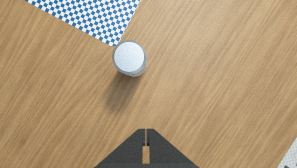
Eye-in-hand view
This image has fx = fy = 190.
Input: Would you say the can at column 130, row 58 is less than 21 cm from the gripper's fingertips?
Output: yes
